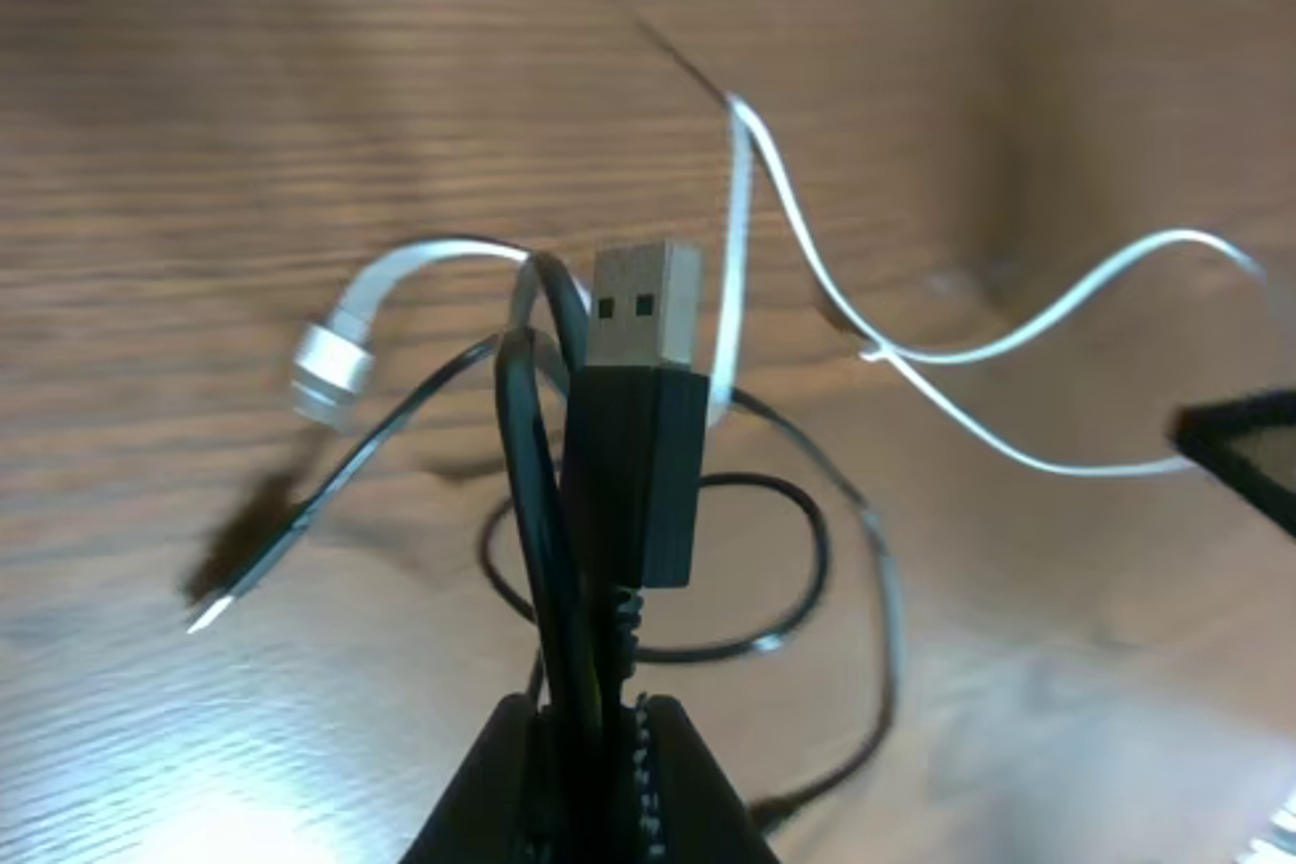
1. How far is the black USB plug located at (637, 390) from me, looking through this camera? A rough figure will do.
The camera is separated from the black USB plug located at (637, 390) by 9cm.
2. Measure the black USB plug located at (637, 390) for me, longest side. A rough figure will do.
Measured along its longest side, the black USB plug located at (637, 390) is about 4cm.
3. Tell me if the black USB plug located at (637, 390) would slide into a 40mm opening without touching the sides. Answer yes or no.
yes
